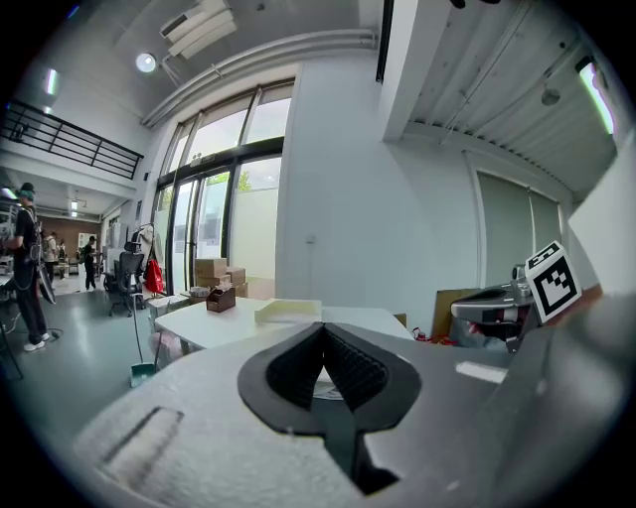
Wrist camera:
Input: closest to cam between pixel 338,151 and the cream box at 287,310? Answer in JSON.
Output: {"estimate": "cream box at 287,310"}
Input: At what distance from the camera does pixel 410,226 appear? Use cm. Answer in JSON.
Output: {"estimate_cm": 135}
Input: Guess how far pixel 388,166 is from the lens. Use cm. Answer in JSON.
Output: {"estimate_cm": 139}
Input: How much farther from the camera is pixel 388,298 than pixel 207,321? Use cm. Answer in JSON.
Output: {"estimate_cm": 80}
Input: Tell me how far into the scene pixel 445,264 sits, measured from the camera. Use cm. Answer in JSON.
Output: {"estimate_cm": 128}
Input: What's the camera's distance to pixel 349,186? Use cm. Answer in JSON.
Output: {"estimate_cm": 145}
